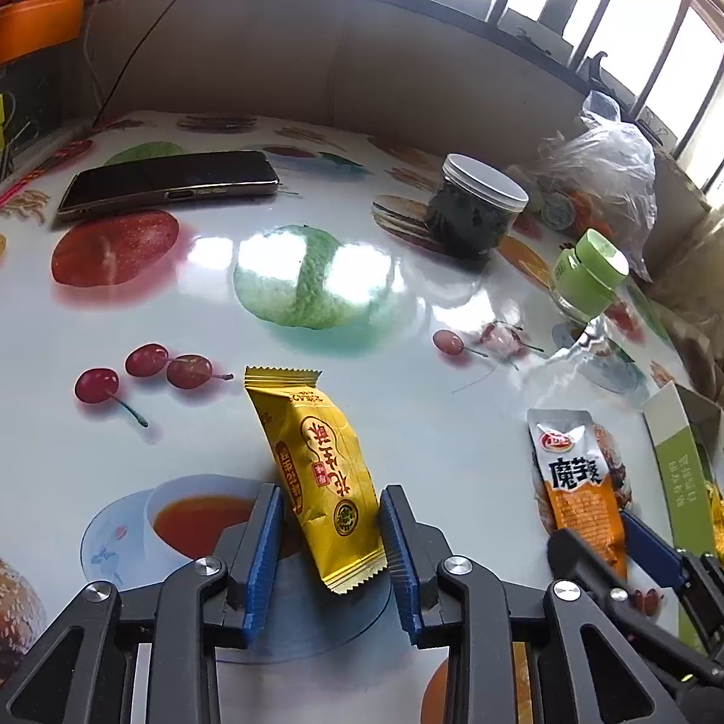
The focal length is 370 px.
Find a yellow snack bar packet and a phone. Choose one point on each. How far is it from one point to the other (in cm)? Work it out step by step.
Yellow snack bar packet: pixel (315, 448), depth ≈ 11.5 cm
Phone: pixel (132, 185), depth ≈ 19.9 cm
Offset in the image plane ≈ 21.3 cm
Depth offset = 19.9 − 11.5 = 8.4 cm
Distance = √(offset in the image plane² + depth offset²) = √(21.3² + 8.4²) = 22.9 cm
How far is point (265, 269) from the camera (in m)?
0.189
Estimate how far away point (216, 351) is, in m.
0.154
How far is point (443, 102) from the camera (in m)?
0.343
